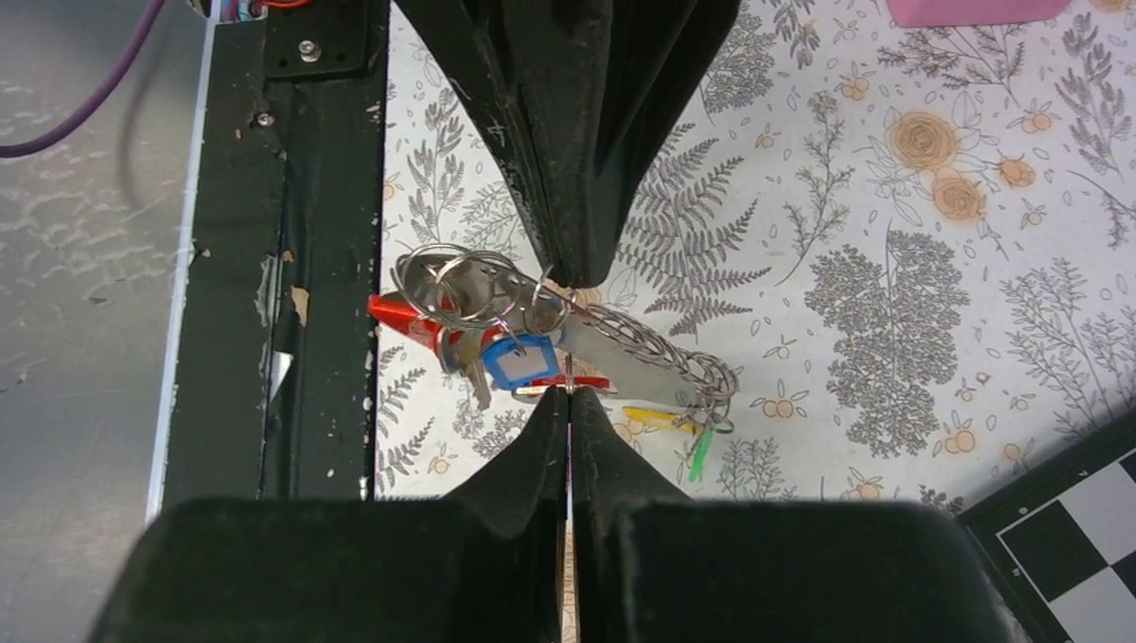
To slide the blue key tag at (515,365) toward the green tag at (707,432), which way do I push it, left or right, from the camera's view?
right
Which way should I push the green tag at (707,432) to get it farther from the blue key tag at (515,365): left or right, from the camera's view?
right
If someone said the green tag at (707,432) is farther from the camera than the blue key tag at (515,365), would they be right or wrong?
right
